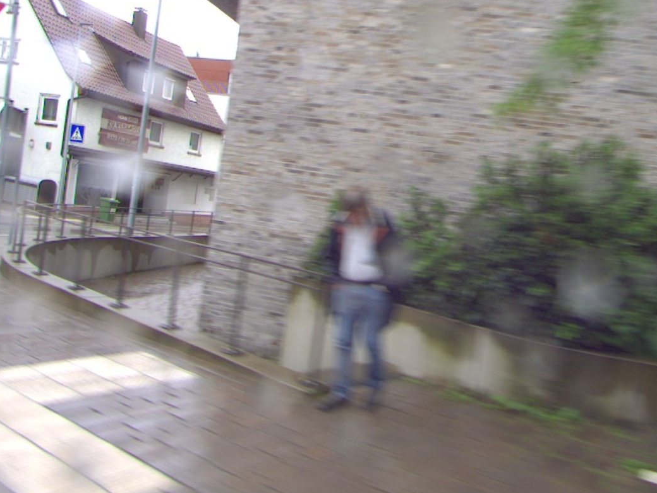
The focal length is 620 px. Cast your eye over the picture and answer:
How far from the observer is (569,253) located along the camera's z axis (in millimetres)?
5614

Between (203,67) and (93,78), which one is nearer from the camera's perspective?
(93,78)

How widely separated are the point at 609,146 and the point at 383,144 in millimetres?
2899

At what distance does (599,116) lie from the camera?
7.43 m

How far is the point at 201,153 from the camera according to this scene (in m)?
38.2

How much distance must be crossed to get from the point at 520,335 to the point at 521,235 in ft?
2.68

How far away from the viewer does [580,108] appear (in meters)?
7.49

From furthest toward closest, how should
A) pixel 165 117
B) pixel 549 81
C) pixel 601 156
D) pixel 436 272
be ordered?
pixel 165 117 → pixel 601 156 → pixel 436 272 → pixel 549 81

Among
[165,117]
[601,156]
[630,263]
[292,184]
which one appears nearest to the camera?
[630,263]

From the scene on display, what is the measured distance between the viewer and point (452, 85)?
7.93m

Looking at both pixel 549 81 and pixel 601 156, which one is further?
pixel 601 156

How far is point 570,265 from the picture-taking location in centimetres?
503

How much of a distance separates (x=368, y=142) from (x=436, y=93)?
109 cm

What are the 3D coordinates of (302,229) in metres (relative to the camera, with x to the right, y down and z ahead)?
(-0.32, -0.23, 8.57)

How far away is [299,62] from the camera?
8507mm

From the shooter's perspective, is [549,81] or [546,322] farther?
[546,322]

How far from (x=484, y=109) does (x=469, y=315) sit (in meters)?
3.26

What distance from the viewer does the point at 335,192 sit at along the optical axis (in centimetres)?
841

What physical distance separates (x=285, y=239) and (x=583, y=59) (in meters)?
6.26

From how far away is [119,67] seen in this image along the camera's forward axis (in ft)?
108

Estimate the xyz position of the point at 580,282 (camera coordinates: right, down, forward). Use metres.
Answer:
(2.04, 0.29, 4.84)

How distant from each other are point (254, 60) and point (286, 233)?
2314 millimetres

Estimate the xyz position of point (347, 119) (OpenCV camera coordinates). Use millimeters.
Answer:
(274, -1642, 8359)
